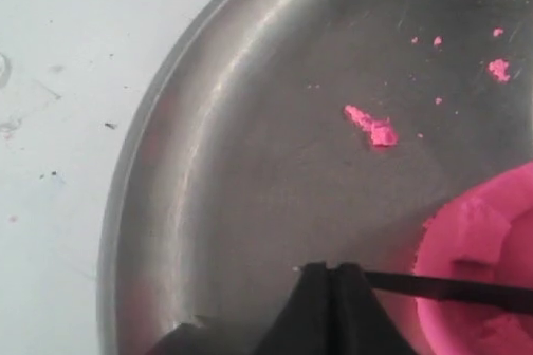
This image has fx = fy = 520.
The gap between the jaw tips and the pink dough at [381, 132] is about 6.5 cm.
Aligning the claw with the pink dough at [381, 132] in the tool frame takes 1.6 cm right and 2.3 cm up.
